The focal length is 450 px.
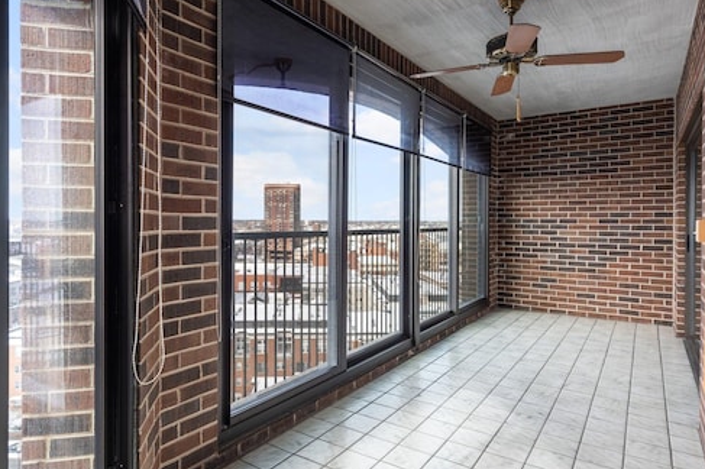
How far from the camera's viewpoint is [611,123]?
5702 millimetres

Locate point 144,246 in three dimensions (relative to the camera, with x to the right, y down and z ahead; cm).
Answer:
(-83, 5, 176)

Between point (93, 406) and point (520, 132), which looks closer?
point (93, 406)

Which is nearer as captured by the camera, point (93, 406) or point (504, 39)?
point (93, 406)

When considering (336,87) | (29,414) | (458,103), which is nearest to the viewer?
(29,414)

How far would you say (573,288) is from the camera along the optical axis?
19.6 feet

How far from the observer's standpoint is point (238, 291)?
9.28 ft

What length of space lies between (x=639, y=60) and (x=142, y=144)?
13.9 ft

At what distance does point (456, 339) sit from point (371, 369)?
1.57 metres

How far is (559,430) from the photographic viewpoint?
109 inches

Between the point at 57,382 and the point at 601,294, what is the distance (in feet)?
19.8

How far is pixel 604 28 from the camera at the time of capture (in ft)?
11.0

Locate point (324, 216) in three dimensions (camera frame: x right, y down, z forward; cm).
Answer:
(-20, -13, 326)

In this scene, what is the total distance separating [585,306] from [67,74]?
6124 millimetres

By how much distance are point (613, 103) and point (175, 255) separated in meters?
5.58

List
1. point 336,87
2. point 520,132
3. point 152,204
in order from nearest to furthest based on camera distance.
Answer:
1. point 152,204
2. point 336,87
3. point 520,132

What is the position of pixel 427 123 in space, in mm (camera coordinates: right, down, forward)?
(717, -1065, 4354)

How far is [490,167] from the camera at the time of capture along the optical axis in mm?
6142

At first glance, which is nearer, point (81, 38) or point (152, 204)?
point (81, 38)

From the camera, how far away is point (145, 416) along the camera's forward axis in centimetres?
176

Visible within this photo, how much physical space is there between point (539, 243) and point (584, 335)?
1547 mm

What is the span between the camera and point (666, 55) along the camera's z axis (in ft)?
12.9

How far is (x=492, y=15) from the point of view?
123 inches
